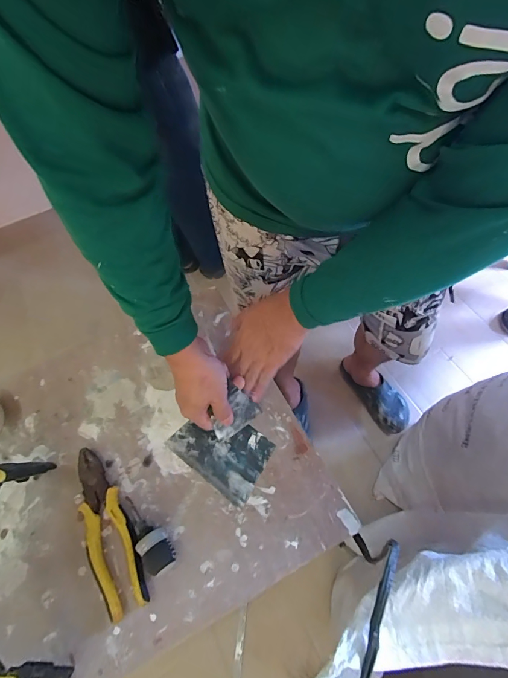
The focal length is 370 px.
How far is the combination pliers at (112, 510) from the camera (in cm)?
48.5
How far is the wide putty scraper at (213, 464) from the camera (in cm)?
54.0
